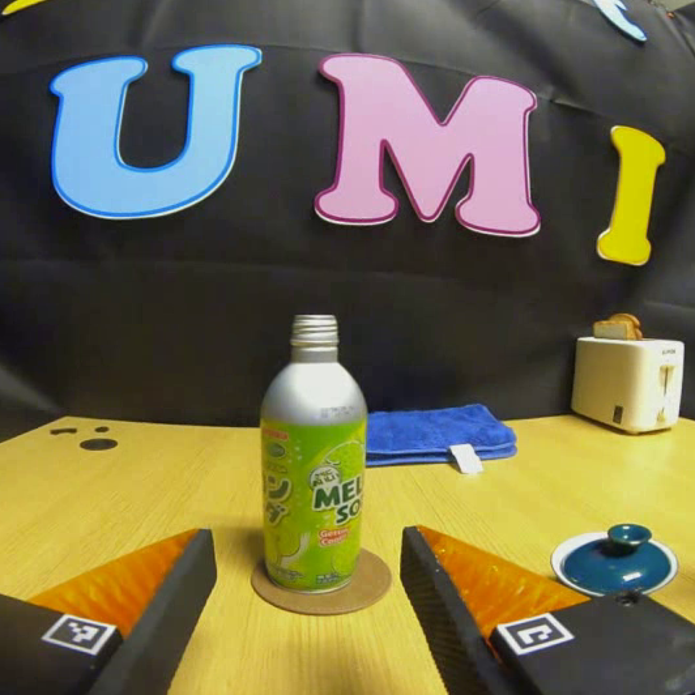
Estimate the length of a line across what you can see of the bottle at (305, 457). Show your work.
Actual size ~ 5.4 cm
Edge pixels: (261, 457), (365, 457)
Size in pixels = 365 - 261 = 104 px
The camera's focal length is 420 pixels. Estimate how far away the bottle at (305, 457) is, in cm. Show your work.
Depth = focal length * actual size / size in pixels = 420 * 5.4 / 104 = 21.8 cm
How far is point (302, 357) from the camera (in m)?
0.212
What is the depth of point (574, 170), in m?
0.522
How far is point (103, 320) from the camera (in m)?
0.541
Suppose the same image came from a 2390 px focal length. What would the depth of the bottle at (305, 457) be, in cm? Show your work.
Depth = focal length * actual size / size in pixels = 2390 * 5.4 / 104 = 124.1 cm
